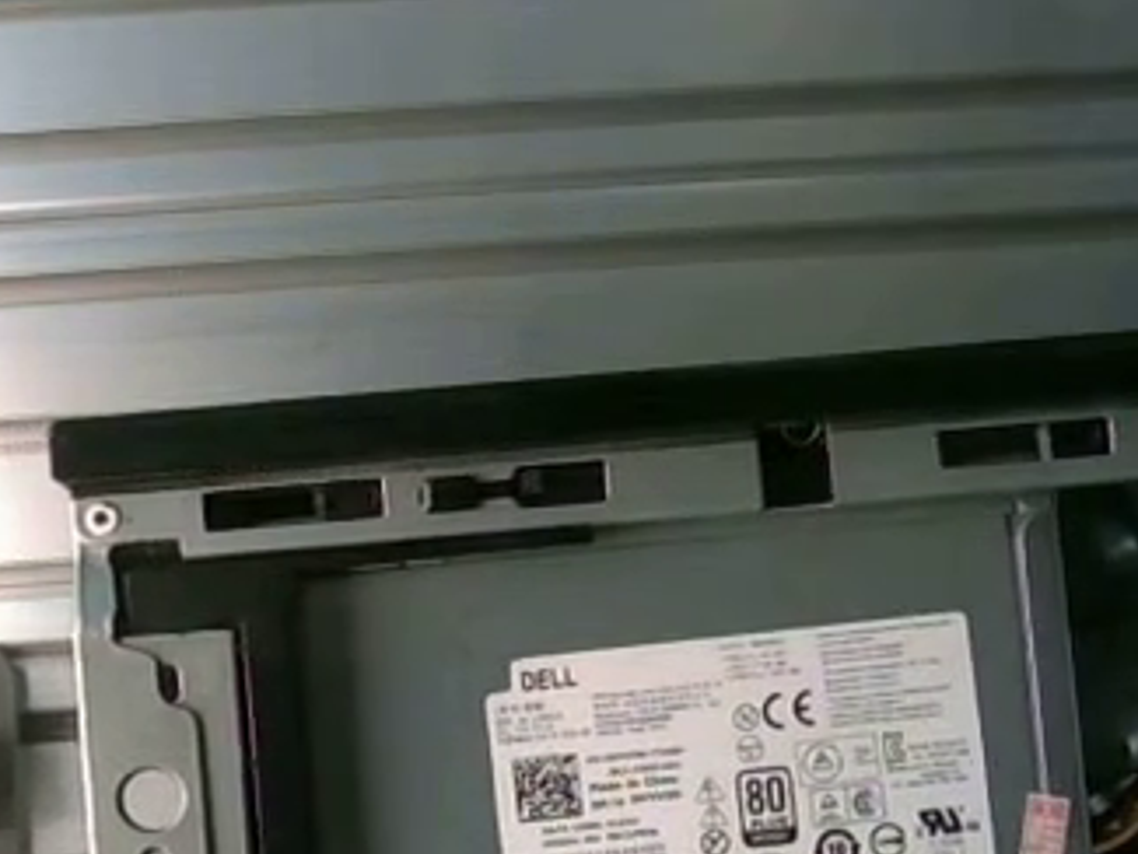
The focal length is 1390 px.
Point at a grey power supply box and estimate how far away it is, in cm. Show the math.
Pixel: (723, 771)
Opposite edges: (320, 813), (1073, 737)
Size in pixels = √((1073 - 320)² + (813 - 737)²) = 757 px
True size ≈ 12.0 cm
Distance from the camera = focal length · true size / size in pixels = 1390 · 12.0 / 757 = 22.0 cm
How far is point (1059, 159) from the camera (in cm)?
38.3
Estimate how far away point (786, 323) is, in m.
0.380
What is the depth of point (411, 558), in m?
0.217
